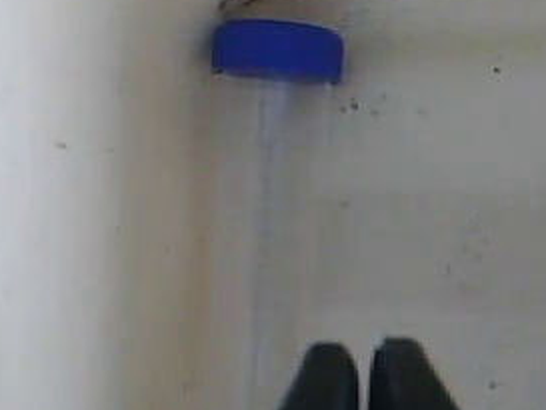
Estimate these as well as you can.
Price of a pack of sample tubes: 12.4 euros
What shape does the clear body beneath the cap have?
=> Long, straight and tube-like
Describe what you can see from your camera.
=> A clear tube with a blue cap lies on a pale, speckled surface, with two dark gripper fingertips at the bottom of the view.
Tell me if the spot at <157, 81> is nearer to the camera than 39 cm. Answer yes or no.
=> Yes.
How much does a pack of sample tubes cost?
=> A pack of sample tubes costs 12.4 euros.
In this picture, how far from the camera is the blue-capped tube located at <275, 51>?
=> Approximately 24.8 cm.
